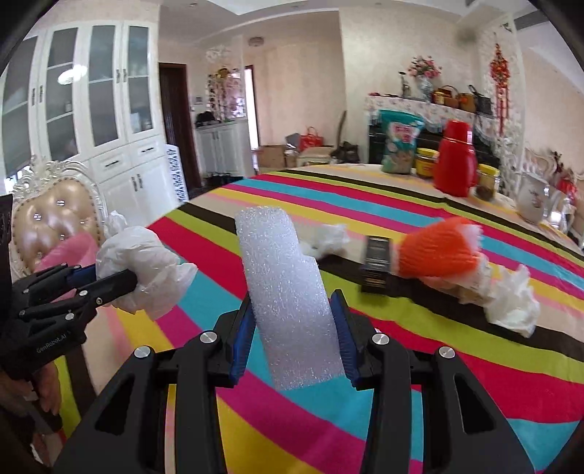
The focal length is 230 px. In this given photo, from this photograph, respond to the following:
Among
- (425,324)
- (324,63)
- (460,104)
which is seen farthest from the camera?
(324,63)

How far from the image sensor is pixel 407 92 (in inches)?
74.67

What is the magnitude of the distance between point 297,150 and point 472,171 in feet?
12.11

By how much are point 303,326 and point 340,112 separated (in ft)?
13.47

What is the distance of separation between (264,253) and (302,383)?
0.220 ft

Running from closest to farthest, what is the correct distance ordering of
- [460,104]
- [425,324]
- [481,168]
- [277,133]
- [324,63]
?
[425,324]
[481,168]
[460,104]
[324,63]
[277,133]

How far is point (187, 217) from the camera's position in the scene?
1.694 ft

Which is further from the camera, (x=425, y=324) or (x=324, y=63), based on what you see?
(x=324, y=63)

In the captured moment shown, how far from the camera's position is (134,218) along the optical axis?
1537 mm

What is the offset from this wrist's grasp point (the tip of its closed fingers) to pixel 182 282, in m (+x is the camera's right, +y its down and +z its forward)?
(-0.092, -0.003, 0.036)

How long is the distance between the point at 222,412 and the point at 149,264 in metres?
0.14

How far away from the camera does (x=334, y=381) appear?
0.577 feet

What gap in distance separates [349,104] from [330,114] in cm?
138.2

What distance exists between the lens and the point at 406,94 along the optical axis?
1915 millimetres

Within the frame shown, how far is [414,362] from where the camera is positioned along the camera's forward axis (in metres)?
0.07

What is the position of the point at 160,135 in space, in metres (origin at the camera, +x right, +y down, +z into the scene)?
(-1.223, -0.968, 1.645)

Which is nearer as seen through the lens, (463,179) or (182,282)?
(182,282)

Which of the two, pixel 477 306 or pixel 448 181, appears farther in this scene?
pixel 448 181

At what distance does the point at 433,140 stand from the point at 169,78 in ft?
11.63

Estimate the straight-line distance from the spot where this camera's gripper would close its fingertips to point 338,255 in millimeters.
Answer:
234

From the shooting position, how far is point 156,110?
150.1 cm

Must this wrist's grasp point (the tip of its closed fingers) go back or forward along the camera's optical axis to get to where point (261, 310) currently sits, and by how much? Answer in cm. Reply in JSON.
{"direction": "back", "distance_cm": 3.0}

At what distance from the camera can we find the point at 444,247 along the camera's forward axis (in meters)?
0.23

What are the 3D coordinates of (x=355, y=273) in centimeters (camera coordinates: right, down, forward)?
(8.8, 4.6, 31.2)

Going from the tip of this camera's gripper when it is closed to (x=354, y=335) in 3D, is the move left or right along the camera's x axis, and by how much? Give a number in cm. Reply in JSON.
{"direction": "right", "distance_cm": 2.2}

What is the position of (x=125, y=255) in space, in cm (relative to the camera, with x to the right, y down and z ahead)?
(-13.3, 1.2, 14.1)

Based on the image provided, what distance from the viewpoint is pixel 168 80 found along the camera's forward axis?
2.29 m
